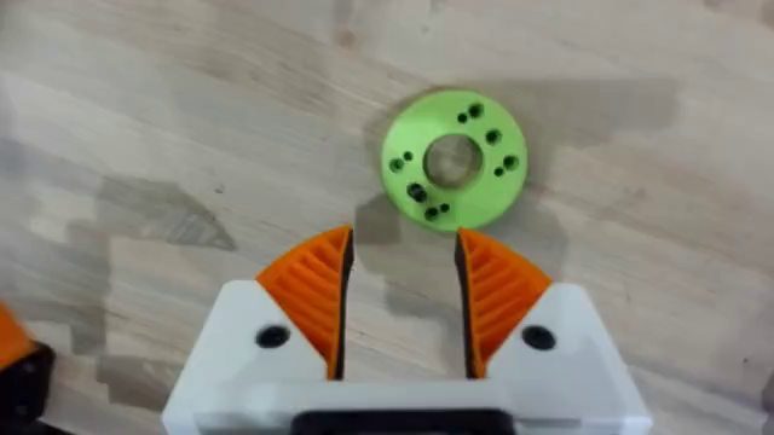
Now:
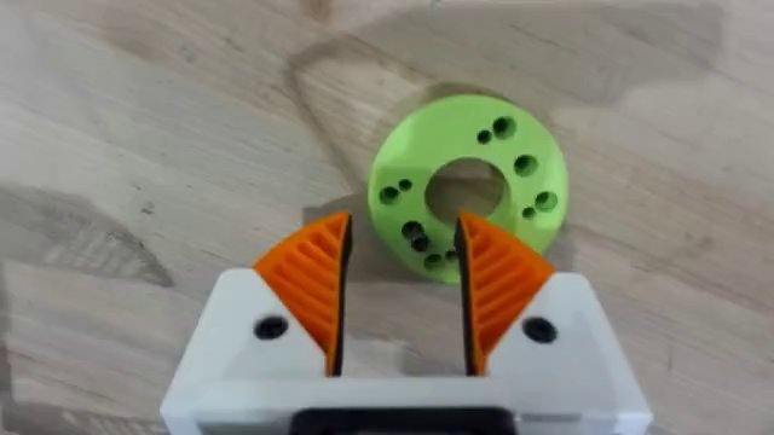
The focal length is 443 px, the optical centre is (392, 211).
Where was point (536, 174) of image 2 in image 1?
[502, 143]
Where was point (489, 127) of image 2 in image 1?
[465, 111]
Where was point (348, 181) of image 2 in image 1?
[367, 159]
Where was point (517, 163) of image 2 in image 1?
[487, 136]
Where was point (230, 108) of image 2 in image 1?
[282, 111]
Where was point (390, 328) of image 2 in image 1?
[402, 277]
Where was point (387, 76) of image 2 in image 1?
[393, 82]
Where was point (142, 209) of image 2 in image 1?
[215, 190]
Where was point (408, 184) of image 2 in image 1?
[410, 155]
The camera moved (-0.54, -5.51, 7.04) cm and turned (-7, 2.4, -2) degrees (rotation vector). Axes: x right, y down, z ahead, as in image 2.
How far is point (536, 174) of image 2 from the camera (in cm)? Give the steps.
In image 1: (502, 143)
Lens distortion: small
Without the rotation = (502, 143) rotated by (7, -2.4, 2) degrees = (488, 91)
Shift in y = 91 − 174 = -83 px
Pixels from centre = 91 − 211 = -120 px
Depth = (focal length × move down − pixels from centre × move ahead) / shift = (443 × (-5.51) − (-120) × 7.04) / (-83) = (-2440.93 − (-844.8)) / (-83) = -1596.13 / (-83) = 19.2 cm
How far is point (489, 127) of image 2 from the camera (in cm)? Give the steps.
In image 1: (465, 111)
Lens distortion: small
Without the rotation = (465, 111) rotated by (7, -2.4, 2) degrees = (453, 55)
Shift in y = 55 − 127 = -72 px
Pixels from centre = 55 − 211 = -156 px
Depth = (focal length × move down − pixels from centre × move ahead) / shift = (443 × (-5.51) − (-156) × 7.04) / (-72) = (-2440.93 − (-1098.24)) / (-72) = -1342.69 / (-72) = 18.6 cm
